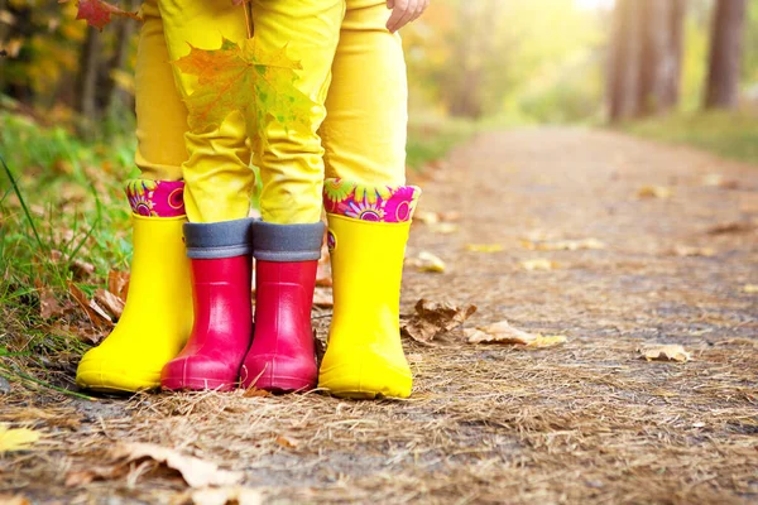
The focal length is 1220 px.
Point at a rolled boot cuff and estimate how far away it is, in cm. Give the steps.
Pixel: (370, 201)
Endpoints: (324, 196), (415, 205)
Size in the image = sqrt((415 - 324)^2 + (205 - 196)^2) = 91 px
Real size: about 10.2 cm
Distance from the camera = focal length * real size / size in the image = 1220 * 10.2 / 91 = 136.7 cm
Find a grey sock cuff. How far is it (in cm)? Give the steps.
Pixel: (219, 239)
Endpoints: (185, 241), (252, 235)
Size in the image = sqrt((252 - 185)^2 + (241 - 235)^2) = 67 px
Real size: about 7.3 cm
Distance from the camera = focal length * real size / size in the image = 1220 * 7.3 / 67 = 132.9 cm
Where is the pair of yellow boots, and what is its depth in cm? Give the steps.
Pixel: (354, 301)
Endpoints: (84, 356), (399, 278)
Size in the image = sqrt((399 - 84)^2 + (356 - 278)^2) = 325 px
Real size: about 36.4 cm
Distance from the camera = focal length * real size / size in the image = 1220 * 36.4 / 325 = 136.6 cm
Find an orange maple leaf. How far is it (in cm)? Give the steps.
Pixel: (244, 87)
Endpoints: (173, 62), (313, 102)
Size in the image = sqrt((313 - 173)^2 + (102 - 62)^2) = 146 px
Real size: about 15.4 cm
Distance from the camera = focal length * real size / size in the image = 1220 * 15.4 / 146 = 128.7 cm
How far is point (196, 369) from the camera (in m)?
1.291
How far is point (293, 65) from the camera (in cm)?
125.8
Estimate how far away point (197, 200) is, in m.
1.337
